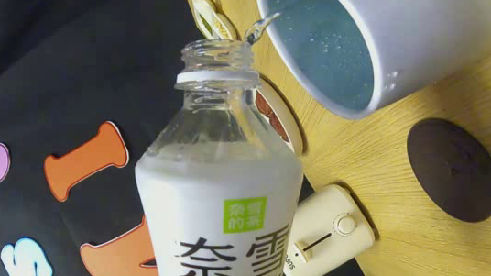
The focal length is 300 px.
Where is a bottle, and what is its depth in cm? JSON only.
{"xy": [219, 171], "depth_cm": 8.2}
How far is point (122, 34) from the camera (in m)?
0.769
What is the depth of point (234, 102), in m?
0.096
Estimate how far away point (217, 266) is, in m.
0.091
